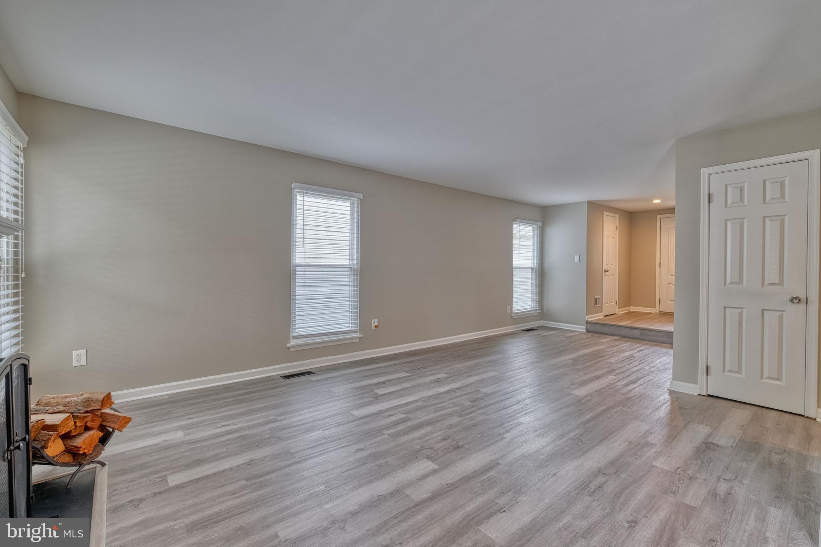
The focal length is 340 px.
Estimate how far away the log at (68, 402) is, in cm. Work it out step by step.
Edge pixels: (32, 406), (113, 403)
Actual span ≈ 45.6 cm
Span in the image = √((113 - 32)² + (406 - 403)²) = 81 px
Distance from the camera = focal length × actual span / span in the image = 340 × 45.6 / 81 = 191.4 cm
